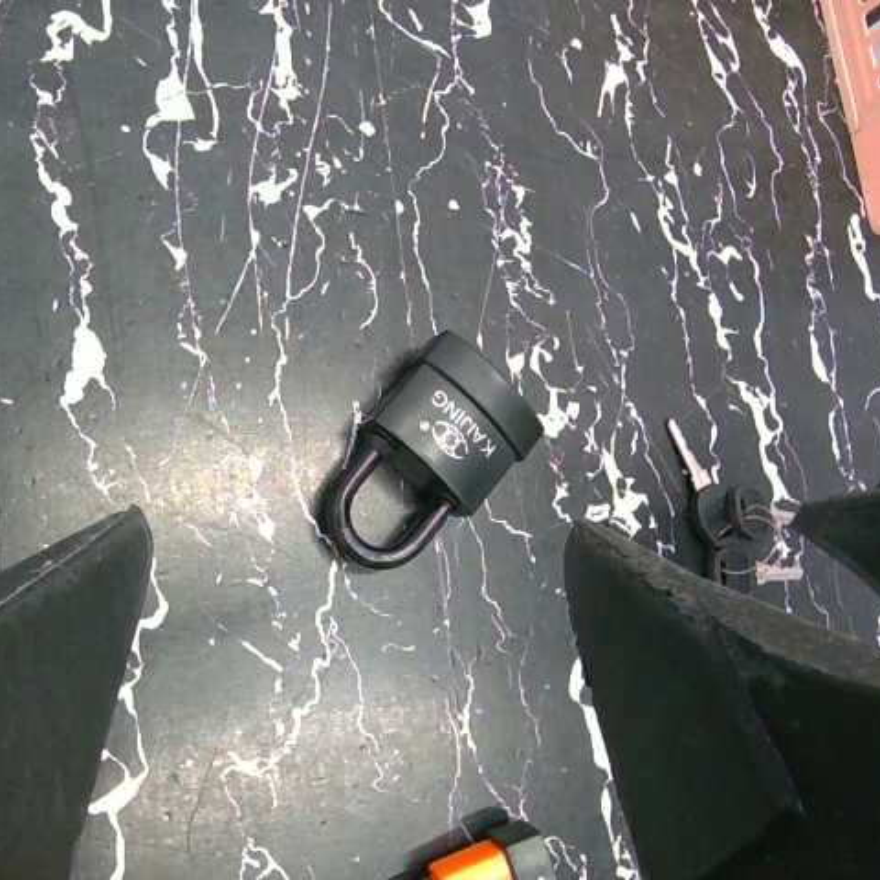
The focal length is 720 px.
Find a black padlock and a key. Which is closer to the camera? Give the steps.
Black padlock: at (453, 426), depth ≈ 26.3 cm
Key: at (697, 475), depth ≈ 33.6 cm
Depths: 26.3 < 33.6
Closer: black padlock
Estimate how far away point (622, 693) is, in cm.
11.5
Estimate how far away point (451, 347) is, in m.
0.27
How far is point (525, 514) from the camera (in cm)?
29.9
